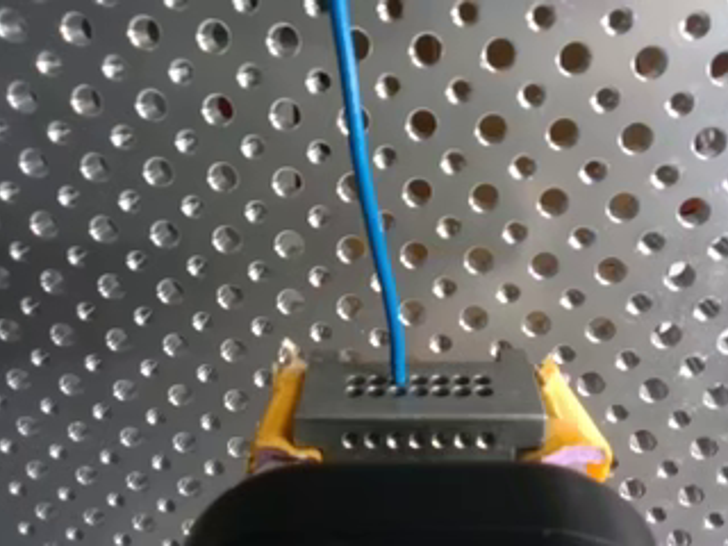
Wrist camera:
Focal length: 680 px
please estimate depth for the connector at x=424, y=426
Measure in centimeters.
10.8 cm.
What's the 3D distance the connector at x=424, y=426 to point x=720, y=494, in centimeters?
17.4 cm.
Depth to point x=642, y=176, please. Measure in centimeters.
19.4 cm.
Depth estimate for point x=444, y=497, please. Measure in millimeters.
79 mm.
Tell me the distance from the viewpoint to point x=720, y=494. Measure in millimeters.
229 mm.
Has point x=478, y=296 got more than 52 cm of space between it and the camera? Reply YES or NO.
NO.
